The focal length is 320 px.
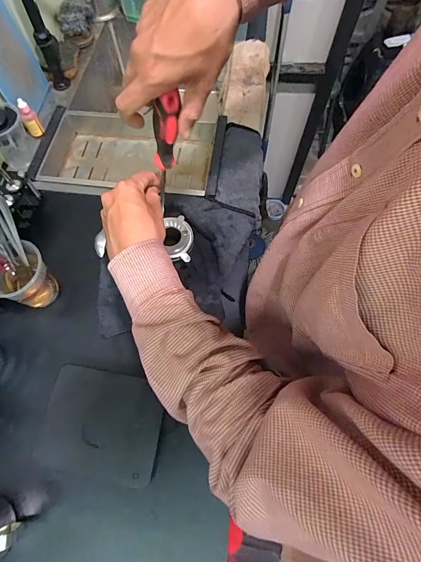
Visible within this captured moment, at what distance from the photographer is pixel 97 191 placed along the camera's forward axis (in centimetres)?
60.7

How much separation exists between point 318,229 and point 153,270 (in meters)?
0.168

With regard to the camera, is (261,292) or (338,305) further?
(261,292)

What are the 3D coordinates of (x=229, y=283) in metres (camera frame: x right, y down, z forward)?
(0.028, 0.003, 0.532)

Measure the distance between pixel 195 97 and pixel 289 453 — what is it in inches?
12.57

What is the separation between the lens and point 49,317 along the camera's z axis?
20.36 inches

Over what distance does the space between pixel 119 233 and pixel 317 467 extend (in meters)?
0.274

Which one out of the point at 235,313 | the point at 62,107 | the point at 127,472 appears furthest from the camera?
the point at 62,107

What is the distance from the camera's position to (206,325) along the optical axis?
318 mm

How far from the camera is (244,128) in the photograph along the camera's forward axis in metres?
0.670

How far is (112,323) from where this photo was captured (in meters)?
0.512

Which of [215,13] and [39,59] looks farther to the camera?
[39,59]

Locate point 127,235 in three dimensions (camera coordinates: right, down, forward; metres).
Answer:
(-0.092, -0.050, 0.344)

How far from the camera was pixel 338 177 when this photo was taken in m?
0.312

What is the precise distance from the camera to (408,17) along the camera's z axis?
5.104 ft

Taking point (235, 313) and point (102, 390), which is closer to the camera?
point (102, 390)

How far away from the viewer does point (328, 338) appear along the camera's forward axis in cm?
27.1

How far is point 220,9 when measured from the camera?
25.0 centimetres

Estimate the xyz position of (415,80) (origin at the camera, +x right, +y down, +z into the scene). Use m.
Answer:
(0.134, -0.133, 0.218)

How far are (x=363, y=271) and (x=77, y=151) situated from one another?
0.693m

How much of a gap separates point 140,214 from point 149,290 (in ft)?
0.305

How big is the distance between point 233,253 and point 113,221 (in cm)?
25.0

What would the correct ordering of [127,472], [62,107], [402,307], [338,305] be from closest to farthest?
[402,307]
[338,305]
[127,472]
[62,107]
